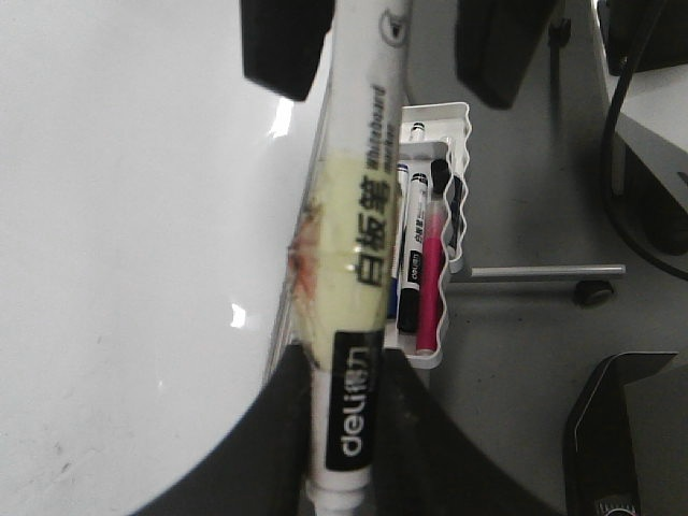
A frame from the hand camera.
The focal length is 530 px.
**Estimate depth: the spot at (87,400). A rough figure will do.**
about 20 centimeters

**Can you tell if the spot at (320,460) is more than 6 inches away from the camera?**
no

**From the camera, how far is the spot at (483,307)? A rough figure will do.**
about 99 centimeters

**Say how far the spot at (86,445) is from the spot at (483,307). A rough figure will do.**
about 88 centimeters

